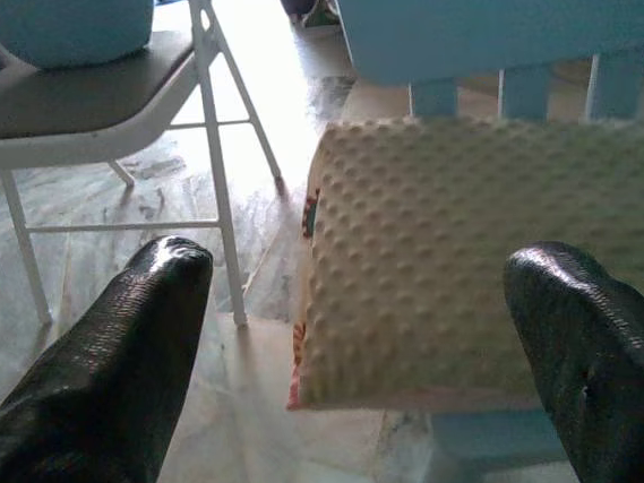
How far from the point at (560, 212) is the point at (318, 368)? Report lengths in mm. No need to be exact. 221 mm
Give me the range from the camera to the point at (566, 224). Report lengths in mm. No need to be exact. 346 mm
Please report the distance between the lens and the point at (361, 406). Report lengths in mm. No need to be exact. 344 mm
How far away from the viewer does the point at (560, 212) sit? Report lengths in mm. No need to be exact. 354 mm
